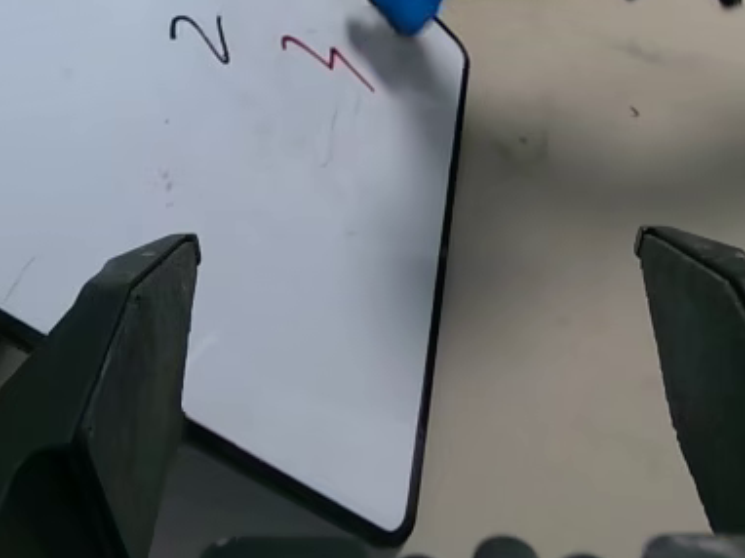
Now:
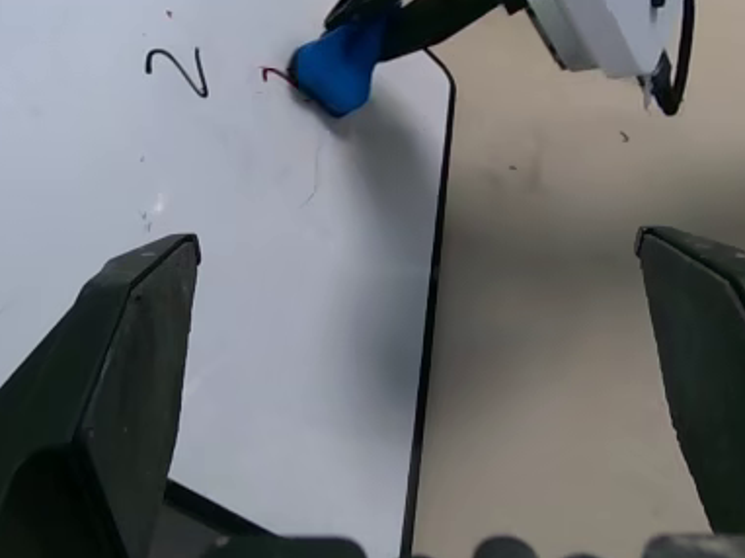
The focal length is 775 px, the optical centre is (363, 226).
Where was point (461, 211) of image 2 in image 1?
[471, 183]
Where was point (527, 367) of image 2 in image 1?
[533, 331]
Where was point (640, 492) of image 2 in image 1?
[639, 450]
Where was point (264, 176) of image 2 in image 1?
[281, 141]
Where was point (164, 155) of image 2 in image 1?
[187, 117]
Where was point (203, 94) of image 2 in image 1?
[225, 60]
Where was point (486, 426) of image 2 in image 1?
[492, 385]
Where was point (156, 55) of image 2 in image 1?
[180, 22]
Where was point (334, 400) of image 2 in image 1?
[346, 356]
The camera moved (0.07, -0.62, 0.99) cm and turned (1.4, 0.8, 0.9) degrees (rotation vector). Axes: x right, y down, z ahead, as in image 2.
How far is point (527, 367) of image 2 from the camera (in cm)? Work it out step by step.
In image 1: (533, 331)
Lens distortion: small
With the camera's turn undone = (533, 331) rotated by (-1.4, -0.8, -0.9) degrees = (524, 347)
Shift in y = 347 - 367 = -20 px
Pixels from centre = 347 - 226 = 121 px
Depth = (focal length × move down - pixels from centre × move ahead) / shift = (775 × (-0.62) - 121 × 0.99) / (-20) = (-480.5 - 119.79) / (-20) = -600.29 / (-20) = 30.0 cm
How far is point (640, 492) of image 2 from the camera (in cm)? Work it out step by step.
In image 1: (639, 450)
Lens distortion: small
With the camera's turn undone = (639, 450) rotated by (-1.4, -0.8, -0.9) degrees = (632, 465)
Shift in y = 465 - 492 = -27 px
Pixels from centre = 465 - 226 = 239 px
Depth = (focal length × move down - pixels from centre × move ahead) / shift = (775 × (-0.62) - 239 × 0.99) / (-27) = (-480.5 - 236.61) / (-27) = -717.11 / (-27) = 26.6 cm
